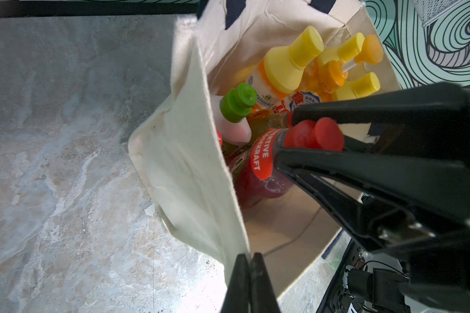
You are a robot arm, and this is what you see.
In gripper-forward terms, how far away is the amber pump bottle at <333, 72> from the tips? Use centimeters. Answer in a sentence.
Ignoring sideways offset, the amber pump bottle at <333, 72> is ahead of the fingertips along the approach axis by 20.0 cm.

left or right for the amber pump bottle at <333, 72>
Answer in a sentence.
In the photo, the amber pump bottle at <333, 72> is found to the right of the gripper.

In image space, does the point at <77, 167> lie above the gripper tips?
Yes.

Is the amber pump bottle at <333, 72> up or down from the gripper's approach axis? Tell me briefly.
Go up.

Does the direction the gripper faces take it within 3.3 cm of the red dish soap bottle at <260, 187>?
yes

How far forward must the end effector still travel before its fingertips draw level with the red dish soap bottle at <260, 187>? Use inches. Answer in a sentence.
In the pointing direction, the distance still to close between the jaws and the red dish soap bottle at <260, 187> is 3.1 in.

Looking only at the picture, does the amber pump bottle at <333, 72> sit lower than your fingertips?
No.

